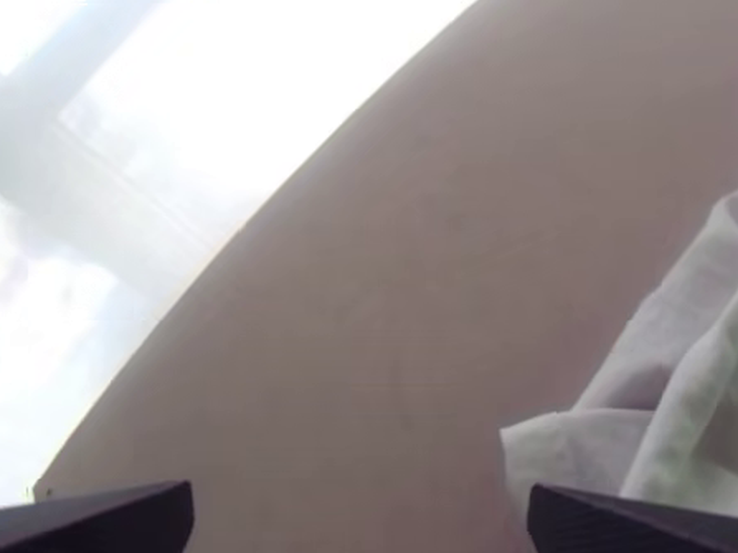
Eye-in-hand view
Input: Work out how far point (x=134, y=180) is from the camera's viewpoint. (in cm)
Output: 48.2
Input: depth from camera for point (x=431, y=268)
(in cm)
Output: 29.0
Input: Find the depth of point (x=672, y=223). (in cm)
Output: 23.0
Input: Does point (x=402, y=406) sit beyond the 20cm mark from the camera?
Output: Yes
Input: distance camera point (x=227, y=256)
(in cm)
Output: 39.5
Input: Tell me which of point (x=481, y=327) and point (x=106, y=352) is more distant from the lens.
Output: point (x=106, y=352)
